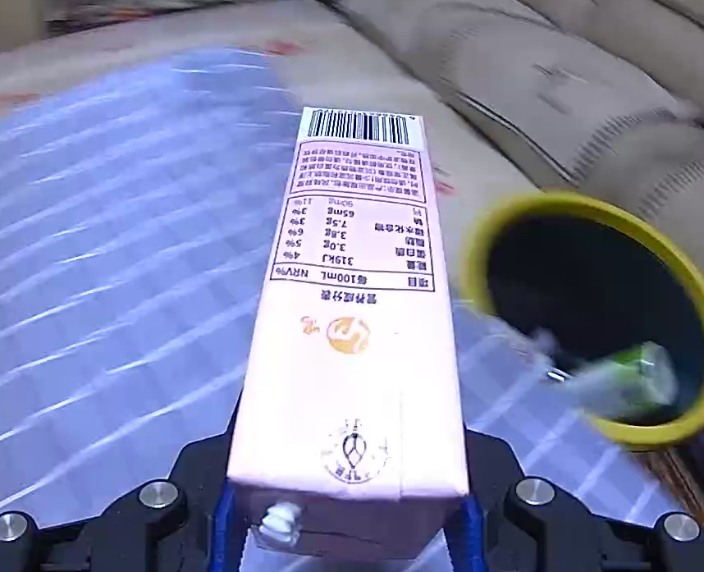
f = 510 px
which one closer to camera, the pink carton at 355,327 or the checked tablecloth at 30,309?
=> the pink carton
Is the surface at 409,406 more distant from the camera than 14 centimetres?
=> no
